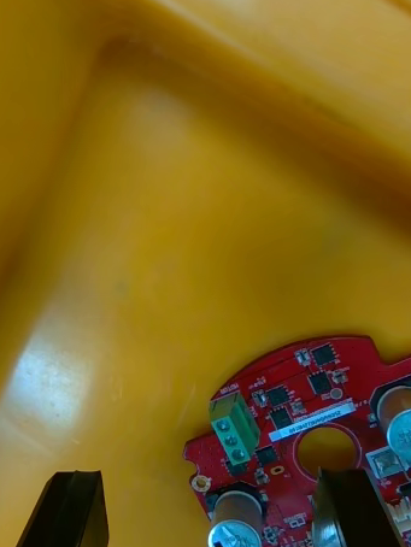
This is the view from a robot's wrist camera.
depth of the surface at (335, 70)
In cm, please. approx. 6.2cm
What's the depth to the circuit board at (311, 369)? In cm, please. approx. 14.6cm
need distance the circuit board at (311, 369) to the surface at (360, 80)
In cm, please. approx. 10.1cm
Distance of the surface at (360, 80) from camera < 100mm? yep
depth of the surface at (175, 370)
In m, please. approx. 0.153m
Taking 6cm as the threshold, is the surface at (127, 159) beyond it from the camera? yep
